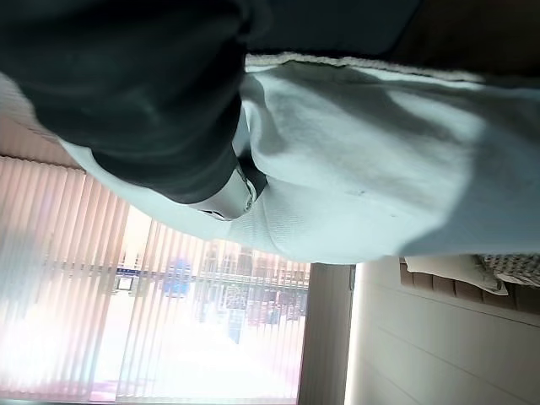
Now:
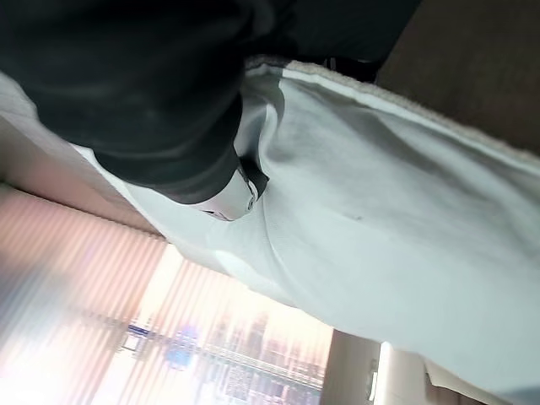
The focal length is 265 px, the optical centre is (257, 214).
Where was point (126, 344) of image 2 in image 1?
[120, 286]
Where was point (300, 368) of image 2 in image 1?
[288, 276]
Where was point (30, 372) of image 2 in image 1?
[27, 330]
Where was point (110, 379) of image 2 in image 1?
[113, 318]
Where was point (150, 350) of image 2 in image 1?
[146, 287]
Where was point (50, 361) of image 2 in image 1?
[44, 316]
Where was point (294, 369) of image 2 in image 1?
[282, 278]
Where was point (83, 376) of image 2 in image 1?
[85, 322]
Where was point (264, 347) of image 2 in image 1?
[254, 265]
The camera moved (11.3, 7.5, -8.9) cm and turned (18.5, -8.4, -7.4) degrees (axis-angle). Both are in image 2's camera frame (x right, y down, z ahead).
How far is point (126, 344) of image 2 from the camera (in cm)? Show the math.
Match in image 1: (120, 286)
Lens distortion: small
With the camera's turn undone = (120, 286) rotated by (-18.5, 8.4, 7.4) degrees = (137, 363)
Parallax in y = 363 − 344 = 19 px
Pixels from centre = 363 − 214 = 149 px
Depth = (focal length × move down − pixels from centre × move ahead) ÷ parallax = (265 × 7.5 − 149 × (-8.9)) ÷ 19 = (1987.5 − (-1326.1)) ÷ 19 = 3313.6 ÷ 19 = 174.4 cm
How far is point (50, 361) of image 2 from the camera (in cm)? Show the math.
Match in image 1: (44, 316)
Lens distortion: small
With the camera's turn undone = (44, 316) rotated by (-18.5, 8.4, 7.4) degrees = (56, 382)
Parallax in y = 382 − 361 = 21 px
Pixels from centre = 382 − 214 = 168 px
Depth = (focal length × move down − pixels from centre × move ahead) ÷ parallax = (265 × 7.5 − 168 × (-8.9)) ÷ 21 = (1987.5 − (-1495.2)) ÷ 21 = 3482.7 ÷ 21 = 165.8 cm
